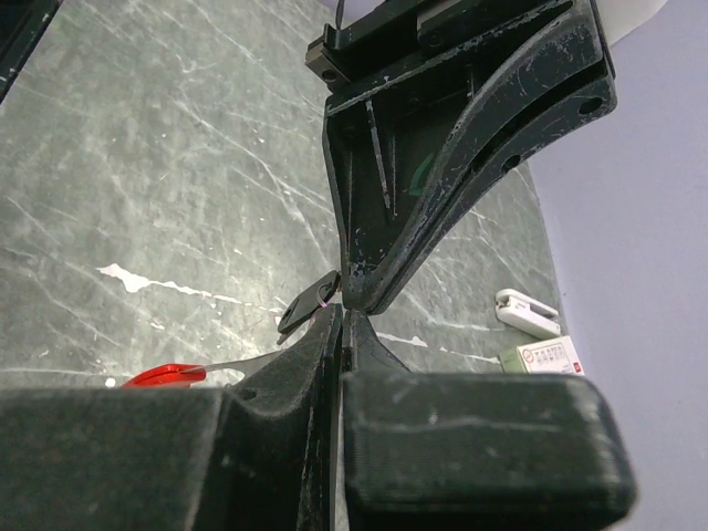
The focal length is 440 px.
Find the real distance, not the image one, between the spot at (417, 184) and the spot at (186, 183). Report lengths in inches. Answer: 12.2 in.
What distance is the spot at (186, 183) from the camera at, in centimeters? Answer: 40.5 cm.
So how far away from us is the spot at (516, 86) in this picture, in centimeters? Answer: 13.9 cm.
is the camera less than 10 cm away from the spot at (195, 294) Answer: No.
